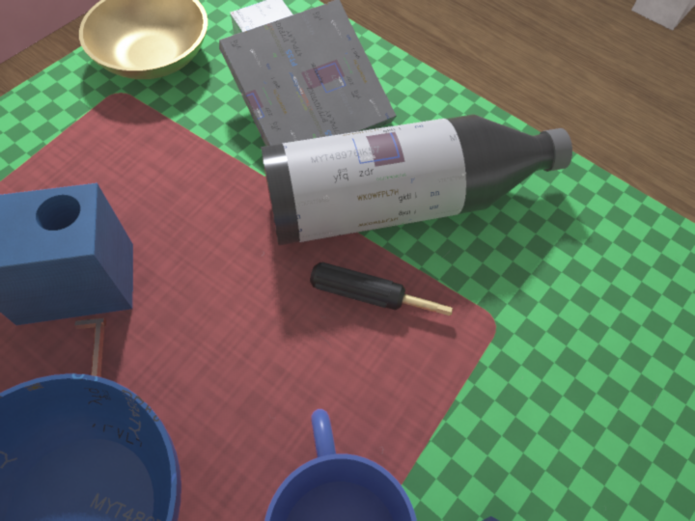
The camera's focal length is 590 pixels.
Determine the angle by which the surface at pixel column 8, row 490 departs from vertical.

47°

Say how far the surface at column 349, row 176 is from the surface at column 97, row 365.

204 mm

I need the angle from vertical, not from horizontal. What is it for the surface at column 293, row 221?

22°

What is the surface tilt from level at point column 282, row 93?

23°

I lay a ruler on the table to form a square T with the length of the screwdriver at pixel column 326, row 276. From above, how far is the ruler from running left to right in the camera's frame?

75°

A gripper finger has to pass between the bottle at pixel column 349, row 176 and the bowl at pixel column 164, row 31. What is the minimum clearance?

128 mm

